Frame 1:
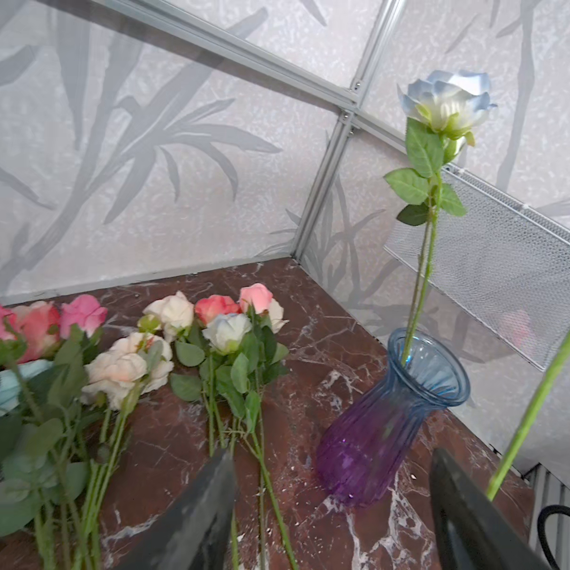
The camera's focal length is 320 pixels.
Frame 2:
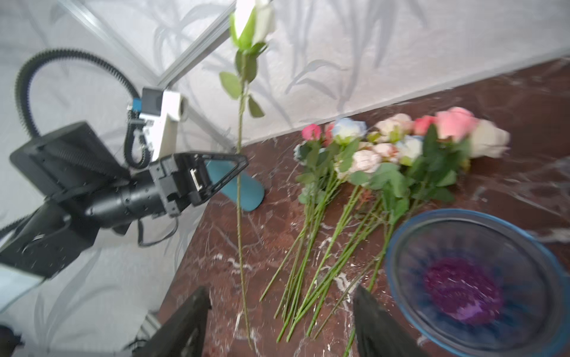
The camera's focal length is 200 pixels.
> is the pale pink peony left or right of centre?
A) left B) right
B
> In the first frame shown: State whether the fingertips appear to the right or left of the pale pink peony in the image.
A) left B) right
B
